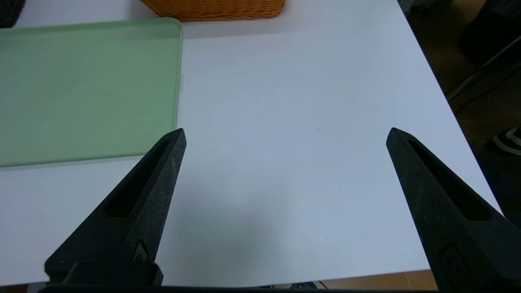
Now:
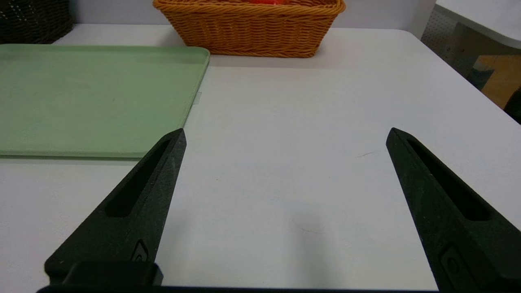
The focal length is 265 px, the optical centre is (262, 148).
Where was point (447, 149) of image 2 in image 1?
[379, 116]
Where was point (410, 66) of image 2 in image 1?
[368, 18]
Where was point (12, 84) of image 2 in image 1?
[14, 85]
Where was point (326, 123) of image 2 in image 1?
[289, 100]
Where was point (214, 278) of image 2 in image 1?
[221, 231]
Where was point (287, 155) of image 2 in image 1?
[260, 135]
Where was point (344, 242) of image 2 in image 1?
[298, 199]
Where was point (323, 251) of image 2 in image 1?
[285, 207]
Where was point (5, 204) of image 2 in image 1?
[74, 199]
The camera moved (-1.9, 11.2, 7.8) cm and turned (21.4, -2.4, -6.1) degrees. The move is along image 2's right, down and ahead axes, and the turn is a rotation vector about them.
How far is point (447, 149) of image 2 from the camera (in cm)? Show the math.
Match in image 1: (379, 116)
Lens distortion: small
Without the rotation = (379, 116) rotated by (-21.4, 2.4, 6.1) degrees = (394, 231)
Shift in y = 231 - 149 = 82 px
Pixels from centre = 231 - 148 = 83 px
Depth = (focal length * move down - pixels from centre * move ahead) / shift = (265 * 11.2 - 83 * 7.8) / 82 = (2968 - 647.4) / 82 = 2320.6 / 82 = 28.3 cm
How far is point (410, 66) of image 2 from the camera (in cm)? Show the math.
Match in image 1: (368, 18)
Lens distortion: small
Without the rotation = (368, 18) rotated by (-21.4, 2.4, 6.1) degrees = (378, 136)
Shift in y = 136 - 66 = 70 px
Pixels from centre = 136 - 148 = -12 px
Depth = (focal length * move down - pixels from centre * move ahead) / shift = (265 * 11.2 - (-12) * 7.8) / 70 = (2968 - (-93.6)) / 70 = 3061.6 / 70 = 43.7 cm
